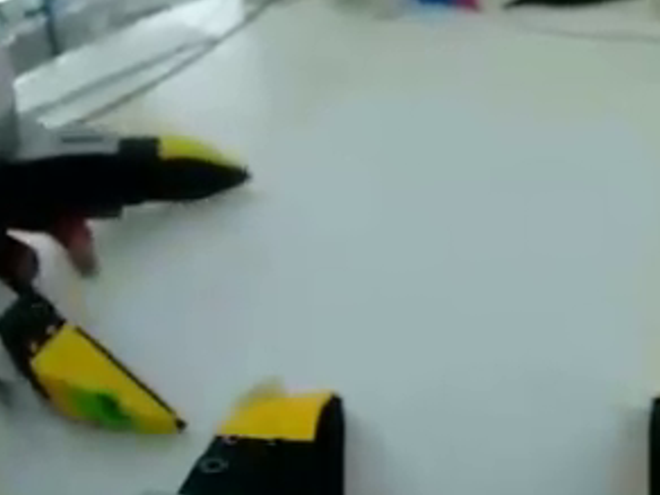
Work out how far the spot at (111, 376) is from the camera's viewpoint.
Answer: Approx. 13.5cm.
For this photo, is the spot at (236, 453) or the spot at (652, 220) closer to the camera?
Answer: The spot at (236, 453).
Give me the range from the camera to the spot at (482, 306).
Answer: Approx. 15.3cm.
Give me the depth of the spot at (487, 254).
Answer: Approx. 17.2cm.
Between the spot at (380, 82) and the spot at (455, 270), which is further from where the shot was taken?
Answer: The spot at (380, 82).
